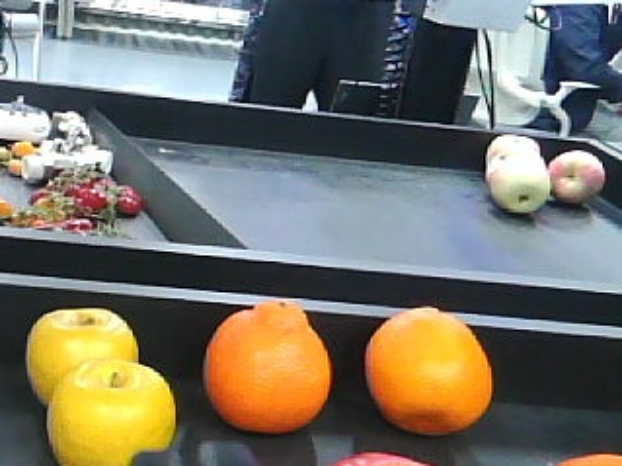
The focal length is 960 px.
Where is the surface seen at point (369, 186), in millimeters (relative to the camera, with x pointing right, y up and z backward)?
(88, 70, -1473)

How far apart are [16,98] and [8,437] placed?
0.936 meters

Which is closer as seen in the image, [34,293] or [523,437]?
[34,293]

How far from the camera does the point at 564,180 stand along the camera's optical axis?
1.506 m

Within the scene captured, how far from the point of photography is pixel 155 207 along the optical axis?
1.192 meters

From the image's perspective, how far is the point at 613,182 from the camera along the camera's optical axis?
62.42 inches

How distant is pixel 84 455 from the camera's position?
57.9cm

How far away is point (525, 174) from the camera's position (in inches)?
55.43

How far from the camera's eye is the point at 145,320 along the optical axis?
0.750m

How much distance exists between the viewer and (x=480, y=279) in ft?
3.029

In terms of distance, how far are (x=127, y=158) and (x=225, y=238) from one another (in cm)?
34.6

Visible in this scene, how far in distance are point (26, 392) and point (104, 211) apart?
0.435 m

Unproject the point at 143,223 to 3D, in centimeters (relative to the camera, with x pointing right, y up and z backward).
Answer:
(-20.0, 1.2, -114.3)

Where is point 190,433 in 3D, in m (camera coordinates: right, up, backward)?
(-0.087, -0.146, -0.690)

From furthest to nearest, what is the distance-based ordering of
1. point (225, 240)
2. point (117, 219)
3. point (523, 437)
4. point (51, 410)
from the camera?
point (117, 219), point (225, 240), point (523, 437), point (51, 410)

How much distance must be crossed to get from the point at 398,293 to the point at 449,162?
2.521 ft

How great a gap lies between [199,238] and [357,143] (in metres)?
0.590

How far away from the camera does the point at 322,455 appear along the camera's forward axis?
70.1 centimetres

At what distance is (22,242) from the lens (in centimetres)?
82.5

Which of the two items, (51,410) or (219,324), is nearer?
(51,410)

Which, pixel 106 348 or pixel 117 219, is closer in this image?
pixel 106 348

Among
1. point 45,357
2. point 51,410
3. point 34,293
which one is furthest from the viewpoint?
point 34,293

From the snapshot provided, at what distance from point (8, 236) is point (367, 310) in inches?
12.46
